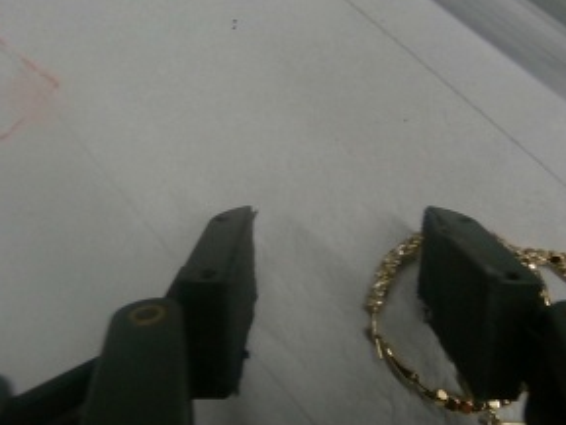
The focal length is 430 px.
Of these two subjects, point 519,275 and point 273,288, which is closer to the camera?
point 519,275

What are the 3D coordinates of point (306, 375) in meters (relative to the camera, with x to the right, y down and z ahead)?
(0.006, 0.040, 0.103)

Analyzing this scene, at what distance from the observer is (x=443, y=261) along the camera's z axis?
82 mm

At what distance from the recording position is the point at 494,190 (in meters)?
0.114

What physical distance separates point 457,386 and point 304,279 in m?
0.045

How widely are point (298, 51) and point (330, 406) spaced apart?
0.101 metres

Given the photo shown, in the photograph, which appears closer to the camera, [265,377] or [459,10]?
[265,377]

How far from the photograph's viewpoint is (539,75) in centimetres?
12.5

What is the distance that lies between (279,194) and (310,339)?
1.54 inches

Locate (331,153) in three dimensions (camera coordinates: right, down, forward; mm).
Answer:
(14, -17, 120)

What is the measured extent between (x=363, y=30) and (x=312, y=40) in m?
0.016

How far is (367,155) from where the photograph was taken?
119 mm

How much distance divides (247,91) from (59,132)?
5.6 centimetres

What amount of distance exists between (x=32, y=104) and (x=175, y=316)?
0.100 metres

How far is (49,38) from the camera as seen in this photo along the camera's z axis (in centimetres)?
13.8

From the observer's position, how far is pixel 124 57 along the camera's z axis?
0.440 ft

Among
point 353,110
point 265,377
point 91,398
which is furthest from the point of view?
point 353,110

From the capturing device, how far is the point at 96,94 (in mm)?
131

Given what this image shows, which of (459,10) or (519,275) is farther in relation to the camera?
(459,10)

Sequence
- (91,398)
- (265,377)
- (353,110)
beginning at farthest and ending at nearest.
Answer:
(353,110) → (265,377) → (91,398)

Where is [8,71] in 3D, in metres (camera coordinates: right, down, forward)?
(-0.085, -0.044, 0.135)

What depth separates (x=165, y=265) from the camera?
0.114 m

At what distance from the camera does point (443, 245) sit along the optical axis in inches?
3.21
